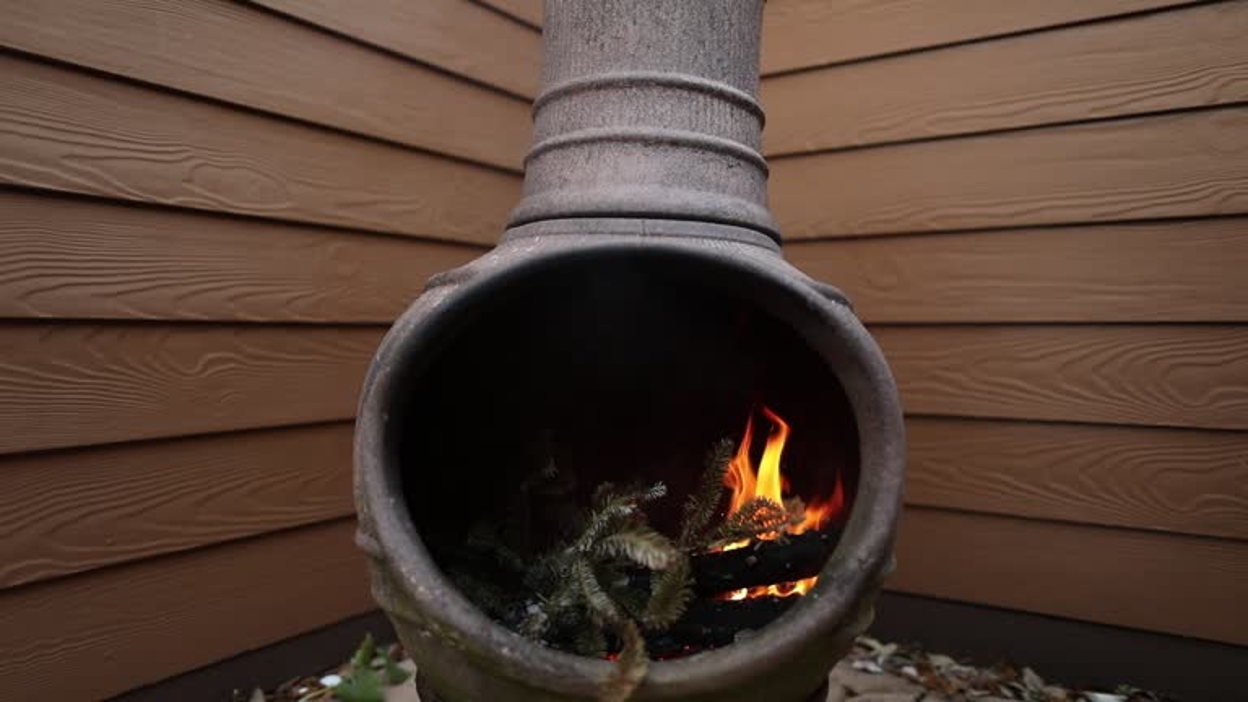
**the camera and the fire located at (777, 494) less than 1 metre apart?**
yes

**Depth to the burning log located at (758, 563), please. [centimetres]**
about 61.2 centimetres

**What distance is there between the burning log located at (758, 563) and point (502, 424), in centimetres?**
about 22.3 centimetres

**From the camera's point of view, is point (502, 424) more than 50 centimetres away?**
yes

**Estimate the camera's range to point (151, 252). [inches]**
about 27.8 inches

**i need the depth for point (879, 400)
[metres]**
about 0.535 metres

